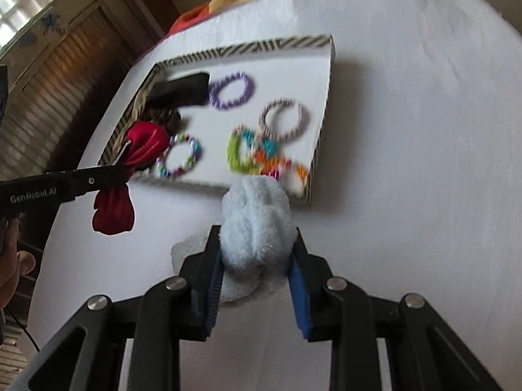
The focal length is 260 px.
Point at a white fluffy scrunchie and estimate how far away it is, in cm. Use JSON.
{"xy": [257, 236], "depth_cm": 10.4}
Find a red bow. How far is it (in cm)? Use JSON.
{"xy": [113, 207], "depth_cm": 20.7}
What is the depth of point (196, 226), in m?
0.28
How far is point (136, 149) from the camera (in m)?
0.22
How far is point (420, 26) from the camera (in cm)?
29.2
